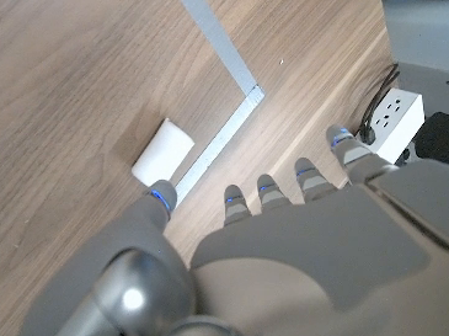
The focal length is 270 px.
### In the camera image, which way should you move to go from the white roll at (161, 153) toward the power strip at (395, 120), right or left?
right

### If a tracker's offset is estimated x minus true x (rightward positive), and it put the estimate on the power strip at (395, 120) when the truth was the white roll at (161, 153), is the offset negative or positive?
positive

### Which of the white roll at (161, 153) or the power strip at (395, 120) could the wrist camera touch with a shorter straight move?
the white roll

